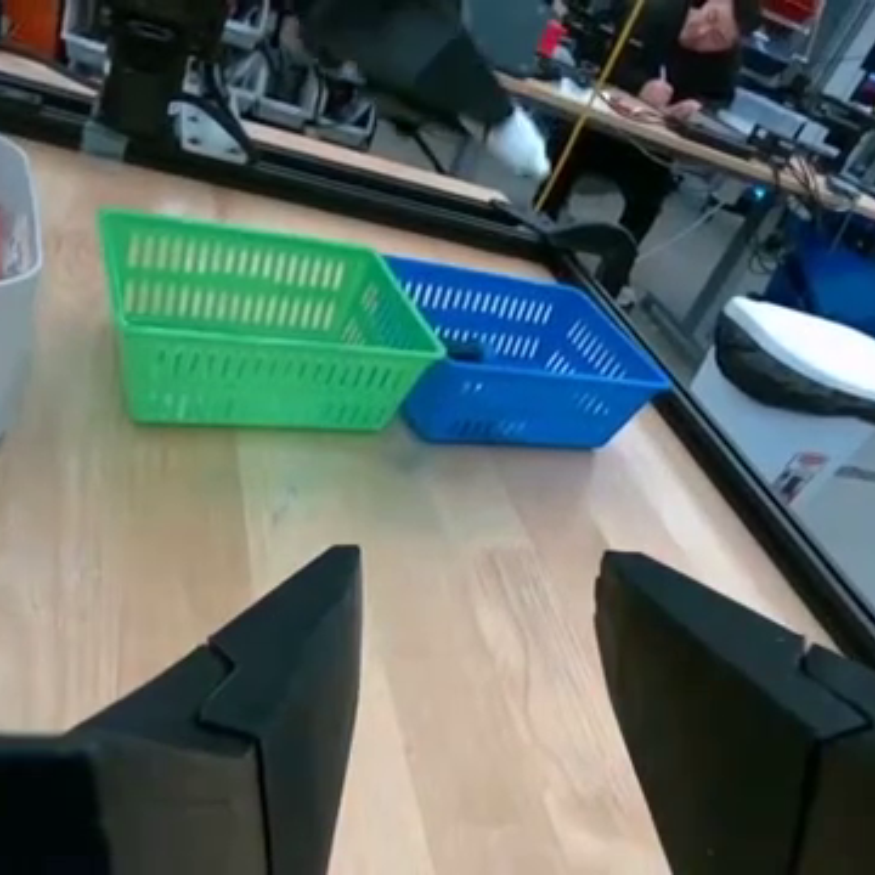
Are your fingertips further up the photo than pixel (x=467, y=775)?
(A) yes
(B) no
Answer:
A
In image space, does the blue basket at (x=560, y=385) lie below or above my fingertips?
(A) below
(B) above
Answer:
B
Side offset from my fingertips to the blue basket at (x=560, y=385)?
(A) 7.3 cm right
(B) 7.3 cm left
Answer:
A
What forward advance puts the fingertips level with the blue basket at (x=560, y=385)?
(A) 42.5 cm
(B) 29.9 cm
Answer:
B
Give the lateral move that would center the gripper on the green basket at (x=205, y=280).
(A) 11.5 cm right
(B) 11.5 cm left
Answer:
B
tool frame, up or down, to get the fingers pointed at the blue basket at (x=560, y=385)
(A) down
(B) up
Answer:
A
